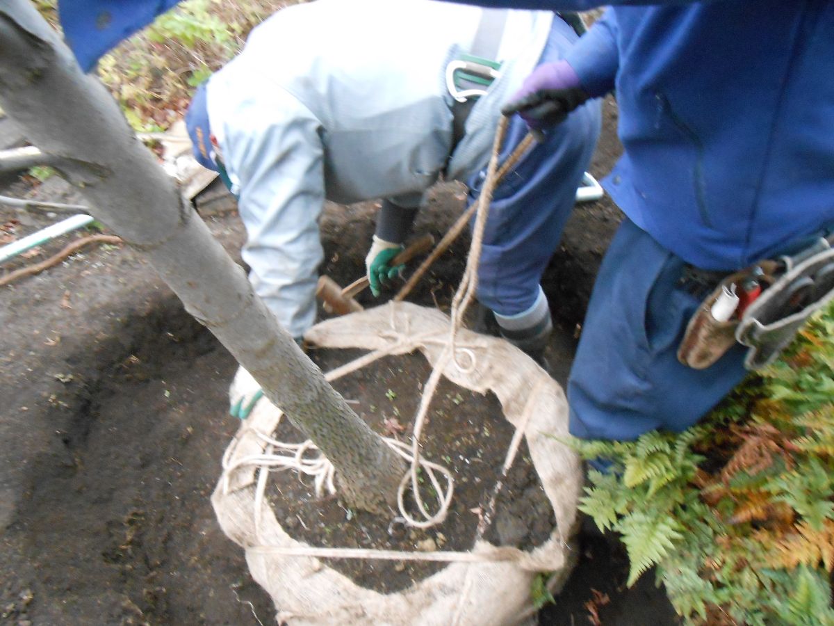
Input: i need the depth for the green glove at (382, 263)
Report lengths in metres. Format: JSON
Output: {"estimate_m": 1.62}
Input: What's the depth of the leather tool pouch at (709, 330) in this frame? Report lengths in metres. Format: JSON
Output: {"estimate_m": 0.98}
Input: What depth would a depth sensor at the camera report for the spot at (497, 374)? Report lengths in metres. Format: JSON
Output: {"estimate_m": 1.27}
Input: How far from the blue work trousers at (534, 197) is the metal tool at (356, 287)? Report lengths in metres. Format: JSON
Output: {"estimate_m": 0.55}
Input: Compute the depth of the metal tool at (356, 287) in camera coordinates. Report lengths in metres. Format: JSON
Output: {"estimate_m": 1.62}
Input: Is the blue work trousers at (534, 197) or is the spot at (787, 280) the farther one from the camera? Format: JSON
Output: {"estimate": "blue work trousers at (534, 197)"}
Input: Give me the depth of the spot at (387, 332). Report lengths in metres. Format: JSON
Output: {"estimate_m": 1.35}
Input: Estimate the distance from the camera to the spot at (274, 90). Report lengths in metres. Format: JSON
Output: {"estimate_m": 1.13}
